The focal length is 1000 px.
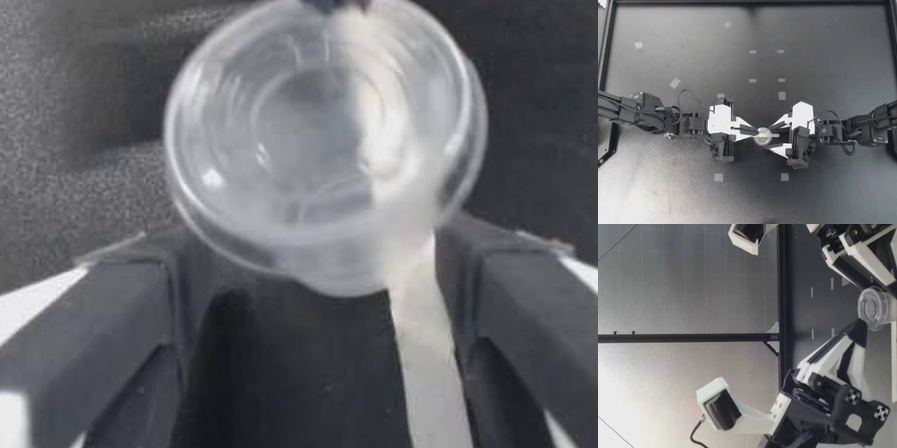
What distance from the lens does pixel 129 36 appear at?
0.623 feet

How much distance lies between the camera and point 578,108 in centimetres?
16.6

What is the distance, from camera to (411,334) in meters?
0.15

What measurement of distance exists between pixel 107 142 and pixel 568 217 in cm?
8.2

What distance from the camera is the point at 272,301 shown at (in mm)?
161

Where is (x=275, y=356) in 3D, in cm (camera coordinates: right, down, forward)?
(-0.4, 2.1, 15.7)

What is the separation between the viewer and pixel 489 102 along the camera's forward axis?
0.17m

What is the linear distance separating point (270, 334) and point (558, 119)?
0.196 ft

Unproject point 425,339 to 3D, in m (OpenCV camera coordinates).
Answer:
(0.020, 0.018, 0.153)

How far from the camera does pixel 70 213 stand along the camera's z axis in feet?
0.57

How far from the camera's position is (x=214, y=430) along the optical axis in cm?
15.3

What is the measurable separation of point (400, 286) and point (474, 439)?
0.03m

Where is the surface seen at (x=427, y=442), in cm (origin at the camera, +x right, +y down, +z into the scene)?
(1.9, 3.2, 14.6)

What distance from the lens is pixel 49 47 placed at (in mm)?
193

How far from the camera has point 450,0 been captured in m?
0.18

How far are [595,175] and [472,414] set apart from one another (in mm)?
45
